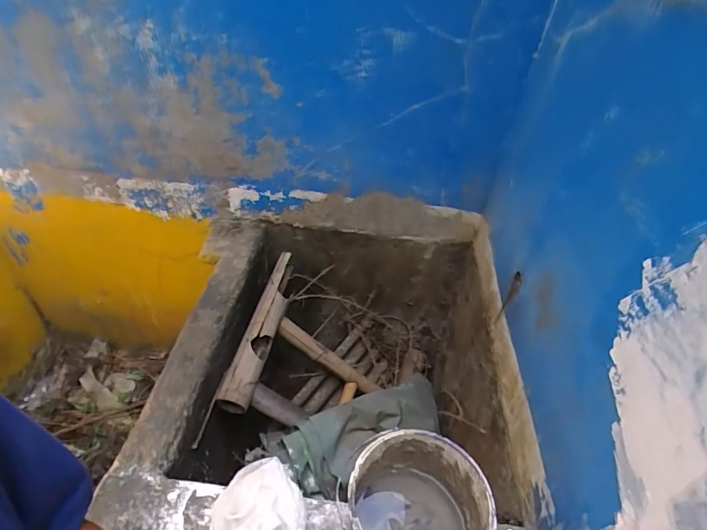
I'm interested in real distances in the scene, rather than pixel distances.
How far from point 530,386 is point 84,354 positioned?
139.1cm

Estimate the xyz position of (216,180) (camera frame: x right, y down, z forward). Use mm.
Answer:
(-339, -207, 1028)

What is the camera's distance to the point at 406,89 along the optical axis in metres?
1.146

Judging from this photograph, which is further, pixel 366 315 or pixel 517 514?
pixel 366 315

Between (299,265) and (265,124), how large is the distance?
479mm

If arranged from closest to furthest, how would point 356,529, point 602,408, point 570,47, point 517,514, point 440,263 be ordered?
1. point 356,529
2. point 602,408
3. point 517,514
4. point 570,47
5. point 440,263

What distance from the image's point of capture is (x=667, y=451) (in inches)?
17.56

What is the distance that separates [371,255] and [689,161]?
92.1 cm

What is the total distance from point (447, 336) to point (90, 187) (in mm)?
1285

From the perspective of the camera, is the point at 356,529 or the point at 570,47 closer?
the point at 356,529

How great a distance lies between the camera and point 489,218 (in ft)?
4.420

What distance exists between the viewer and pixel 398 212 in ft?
4.188

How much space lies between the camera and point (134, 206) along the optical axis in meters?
1.053

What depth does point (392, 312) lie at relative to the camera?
61.08 inches

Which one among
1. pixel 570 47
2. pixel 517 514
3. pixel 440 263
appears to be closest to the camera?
pixel 517 514

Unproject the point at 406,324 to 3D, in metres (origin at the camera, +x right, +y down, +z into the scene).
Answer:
(0.200, 0.226, 1.606)

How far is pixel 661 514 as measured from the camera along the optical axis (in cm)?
44.0

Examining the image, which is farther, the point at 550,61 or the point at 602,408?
the point at 550,61

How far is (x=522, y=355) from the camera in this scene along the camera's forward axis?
35.13 inches

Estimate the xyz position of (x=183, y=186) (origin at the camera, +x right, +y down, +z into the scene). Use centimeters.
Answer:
(-41.5, -19.0, 101.2)

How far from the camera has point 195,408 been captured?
818 millimetres

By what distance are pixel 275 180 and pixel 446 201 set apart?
555mm

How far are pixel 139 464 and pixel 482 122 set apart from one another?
1.223m
